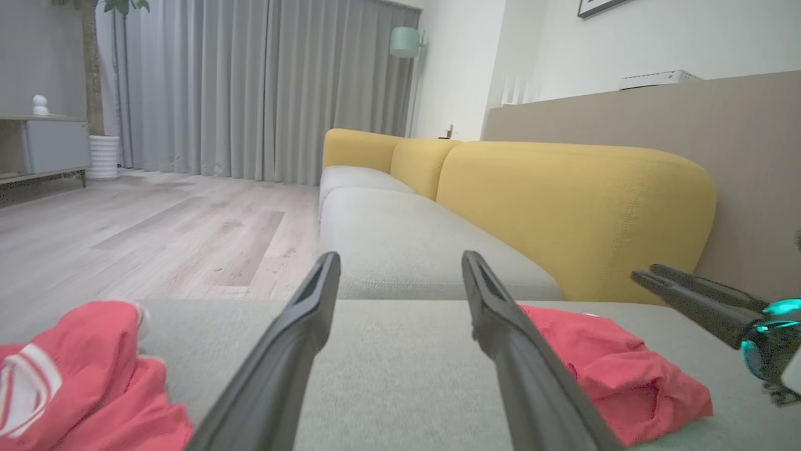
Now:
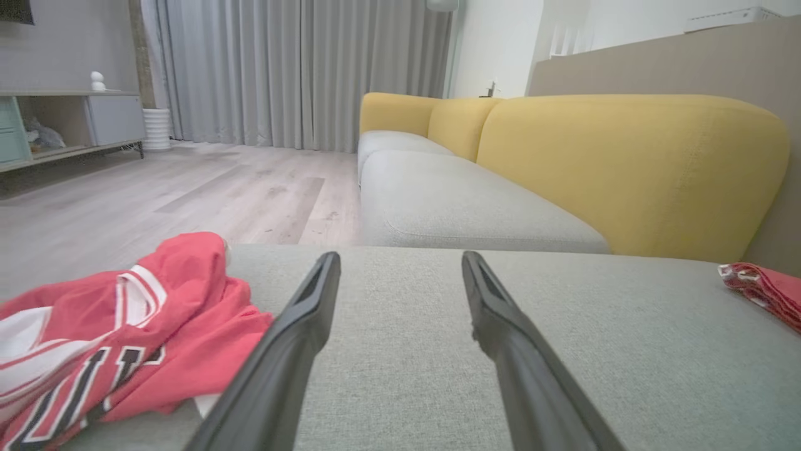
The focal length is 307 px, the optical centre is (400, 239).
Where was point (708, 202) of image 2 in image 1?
[647, 247]
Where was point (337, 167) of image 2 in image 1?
[298, 200]
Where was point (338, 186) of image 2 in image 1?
[298, 220]
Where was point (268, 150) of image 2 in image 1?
[226, 181]
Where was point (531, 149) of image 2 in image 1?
[486, 191]
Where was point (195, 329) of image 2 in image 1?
[85, 436]
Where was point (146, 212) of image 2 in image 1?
[80, 249]
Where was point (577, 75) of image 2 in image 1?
[526, 123]
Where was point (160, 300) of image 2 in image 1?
[53, 390]
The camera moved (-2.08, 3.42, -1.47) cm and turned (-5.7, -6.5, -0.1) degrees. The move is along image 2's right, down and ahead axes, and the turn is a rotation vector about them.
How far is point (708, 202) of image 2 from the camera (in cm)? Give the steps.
Same point in image 1: (647, 247)
Lens distortion: too large to triangulate
Estimated depth ≈ 62.2 cm
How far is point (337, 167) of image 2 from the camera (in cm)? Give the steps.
Same point in image 1: (298, 200)
Lens distortion: small
Without the rotation = (298, 200) rotated by (5.7, 6.5, 0.1) degrees = (334, 170)
Disparity in x = 334 - 337 = -3 px, too small to triangulate
Estimated depth ≈ 277.8 cm
